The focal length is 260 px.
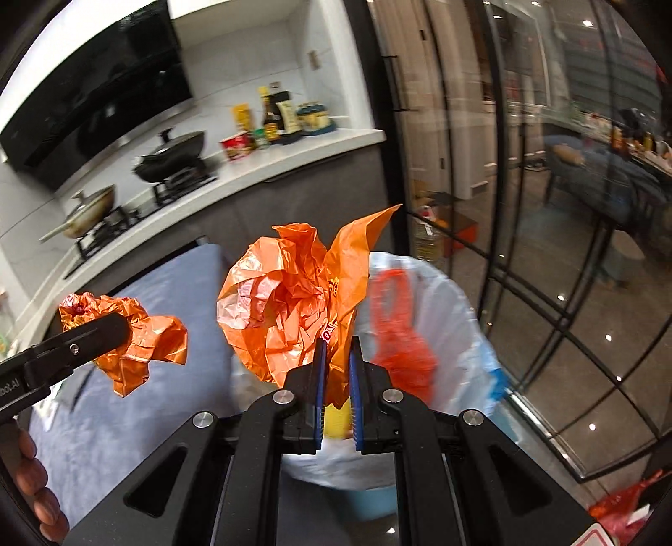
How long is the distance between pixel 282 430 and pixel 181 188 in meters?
0.963

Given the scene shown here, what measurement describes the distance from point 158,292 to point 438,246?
36.06 inches

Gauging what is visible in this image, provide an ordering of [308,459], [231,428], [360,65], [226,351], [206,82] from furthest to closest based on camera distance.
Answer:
1. [206,82]
2. [360,65]
3. [226,351]
4. [308,459]
5. [231,428]

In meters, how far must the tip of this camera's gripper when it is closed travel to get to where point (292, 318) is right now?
0.030

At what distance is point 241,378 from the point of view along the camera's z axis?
0.734 ft

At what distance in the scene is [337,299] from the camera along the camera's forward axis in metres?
0.106

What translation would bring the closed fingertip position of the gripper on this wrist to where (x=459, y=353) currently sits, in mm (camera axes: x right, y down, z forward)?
(111, 29, 86)

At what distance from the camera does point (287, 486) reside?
0.672 ft

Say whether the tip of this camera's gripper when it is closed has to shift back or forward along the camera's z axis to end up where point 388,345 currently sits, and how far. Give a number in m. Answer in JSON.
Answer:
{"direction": "forward", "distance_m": 0.156}

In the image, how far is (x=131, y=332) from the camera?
0.353 ft

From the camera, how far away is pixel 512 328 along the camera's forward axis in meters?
0.682

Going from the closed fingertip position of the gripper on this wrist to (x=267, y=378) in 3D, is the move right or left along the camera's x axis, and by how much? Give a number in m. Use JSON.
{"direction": "left", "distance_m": 0.038}

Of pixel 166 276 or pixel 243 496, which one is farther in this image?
pixel 166 276

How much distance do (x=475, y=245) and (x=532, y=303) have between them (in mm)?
266

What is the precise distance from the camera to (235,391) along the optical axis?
21.0 cm

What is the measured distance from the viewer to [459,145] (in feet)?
1.960

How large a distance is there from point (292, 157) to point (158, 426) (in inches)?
28.28

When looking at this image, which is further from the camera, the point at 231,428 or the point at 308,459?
the point at 308,459

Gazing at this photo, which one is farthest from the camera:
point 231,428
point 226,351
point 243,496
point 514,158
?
point 514,158

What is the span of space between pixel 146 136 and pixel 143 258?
2.307 ft

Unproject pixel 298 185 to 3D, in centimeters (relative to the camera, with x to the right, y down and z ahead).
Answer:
(-11.9, -29.8, 75.7)

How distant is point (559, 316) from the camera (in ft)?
1.535

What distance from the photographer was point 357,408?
0.248 ft

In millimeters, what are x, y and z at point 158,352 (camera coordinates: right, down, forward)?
(-90, 35, 105)

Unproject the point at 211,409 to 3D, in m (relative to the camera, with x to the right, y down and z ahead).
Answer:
(-0.122, 0.123, 0.209)

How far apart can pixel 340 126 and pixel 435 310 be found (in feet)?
3.084

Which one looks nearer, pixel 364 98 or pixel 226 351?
pixel 226 351
